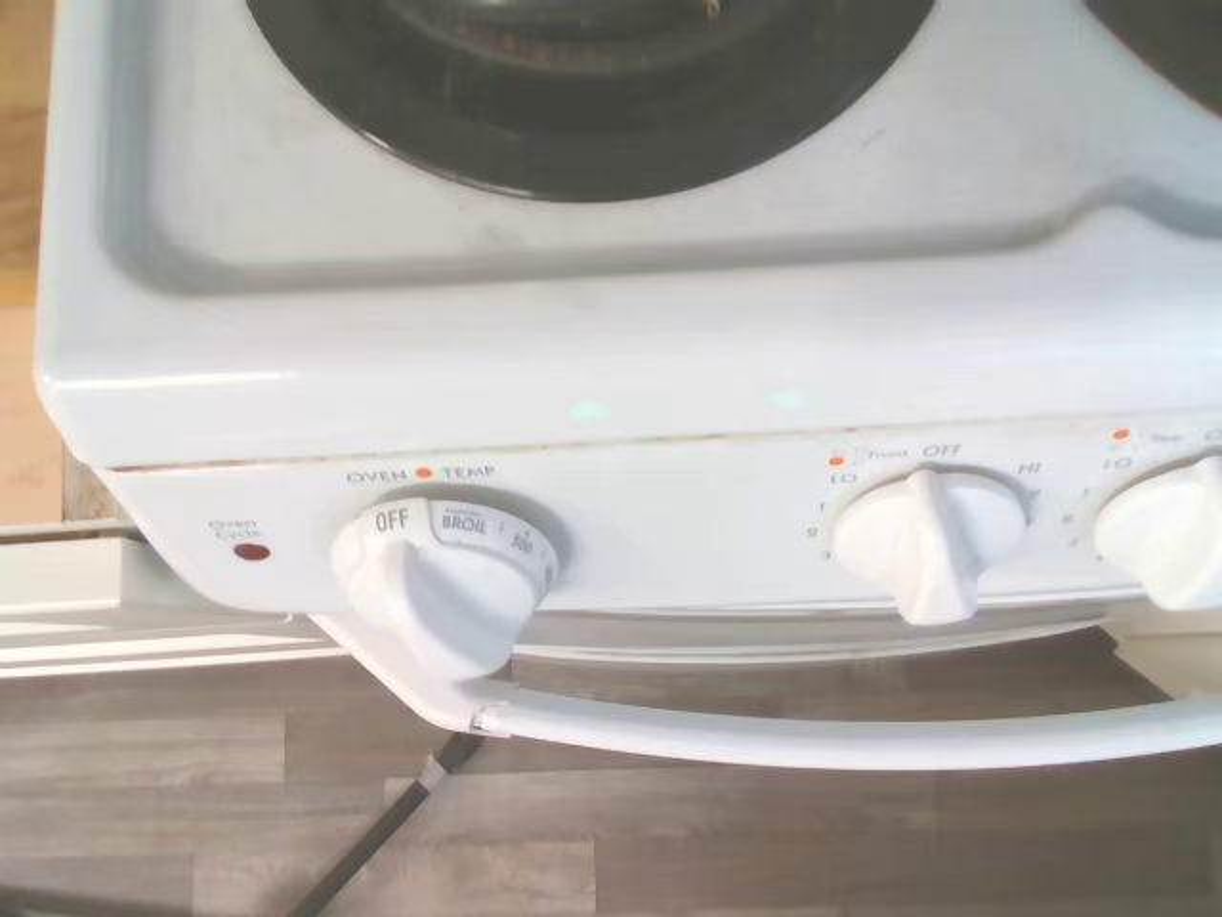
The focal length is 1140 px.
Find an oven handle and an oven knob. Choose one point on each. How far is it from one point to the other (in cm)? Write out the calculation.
Oven handle: pixel (858, 738), depth ≈ 39.1 cm
Oven knob: pixel (445, 572), depth ≈ 29.7 cm
Gap across the image ≈ 14.2 cm
Depth gap = 39.1 - 29.7 = 9.4 cm
Distance = sqrt(gap across the image^2 + depth gap^2) = sqrt(14.2^2 + 9.4^2) = 17.0 cm
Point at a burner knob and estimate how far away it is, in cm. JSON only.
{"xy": [930, 541], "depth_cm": 28.6}
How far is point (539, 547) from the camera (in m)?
0.30
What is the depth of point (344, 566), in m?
0.31
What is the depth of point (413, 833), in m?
1.14
